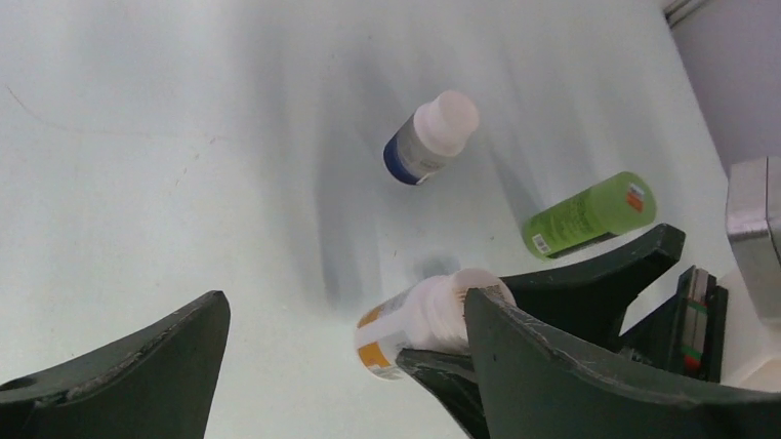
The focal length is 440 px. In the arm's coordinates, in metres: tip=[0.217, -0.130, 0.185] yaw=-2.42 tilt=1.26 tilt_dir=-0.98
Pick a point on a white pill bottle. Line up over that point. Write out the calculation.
White pill bottle: at (417, 322)
Where the gripper would land: (248, 360)
Gap right in the image ≈ 0.063 m
Gap up in the image ≈ 0.008 m
Image right, in the arm's axes = (cos(yaw), sin(yaw)) = (cos(-2.42), sin(-2.42)) = (-0.751, -0.661)
Image up, in the arm's axes = (-sin(yaw), cos(yaw)) = (0.661, -0.751)
Move = gap right × image right + gap up × image up = 0.063 × (-0.751, -0.661) + 0.008 × (0.661, -0.751) = (-0.042, -0.048) m
New position = tip + move = (0.217, -0.130) + (-0.042, -0.048) = (0.175, -0.178) m
Length of the move = √((-0.042)² + (-0.048)²) = 0.064 m
Lined up before the move (within 0.02 m)? 0.064 ≥ 0.02, so no
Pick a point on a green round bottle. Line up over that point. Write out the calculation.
Green round bottle: at (607, 210)
Where the gripper would land: (248, 360)
Gap right in the image ≈ 0.271 m
Gap up in the image ≈ 0.121 m
Image right, in the arm's axes = (cos(yaw), sin(yaw)) = (cos(-2.42), sin(-2.42)) = (-0.751, -0.661)
Image up, in the arm's axes = (-sin(yaw), cos(yaw)) = (0.661, -0.751)
Move = gap right × image right + gap up × image up = 0.271 × (-0.751, -0.661) + 0.121 × (0.661, -0.751) = (-0.124, -0.270) m
New position = tip + move = (0.217, -0.130) + (-0.124, -0.270) = (0.093, -0.400) m
Length of the move = √((-0.124)² + (-0.270)²) = 0.297 m
Lined up before the move (within 0.02 m)? 0.297 ≥ 0.02, so no
